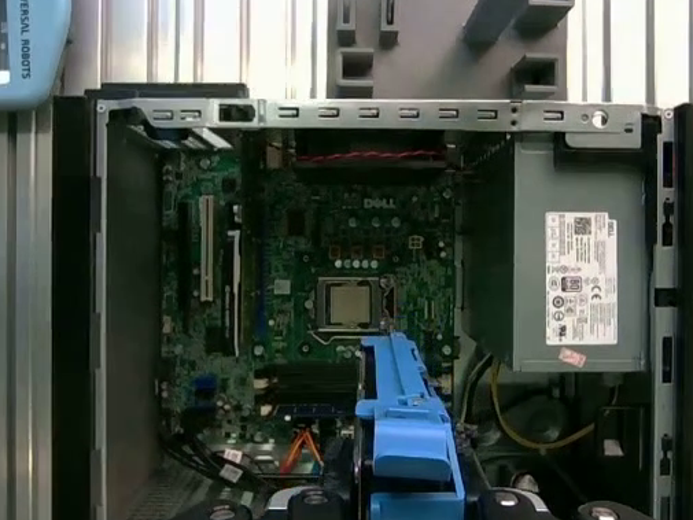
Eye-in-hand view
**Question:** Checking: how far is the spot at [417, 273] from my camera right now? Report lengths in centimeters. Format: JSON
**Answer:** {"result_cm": 45.4}

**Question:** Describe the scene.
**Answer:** An open desktop computer lies on a ridged metallic surface, showing a green circuit board with a processor in its socket and a grey power supply on the right. A blue plastic part reaches in from the bottom of the view, near the dark gripper parts. Loose cables, including orange and yellow ones, lie in the lower part of the case.

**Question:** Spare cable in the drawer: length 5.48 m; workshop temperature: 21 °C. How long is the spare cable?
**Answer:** 5.48 m

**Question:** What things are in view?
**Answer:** Open computer case, motherboard, processor, power supply, cables, blue plastic part, gripper

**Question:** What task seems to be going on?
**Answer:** Taking apart or servicing a desktop computer

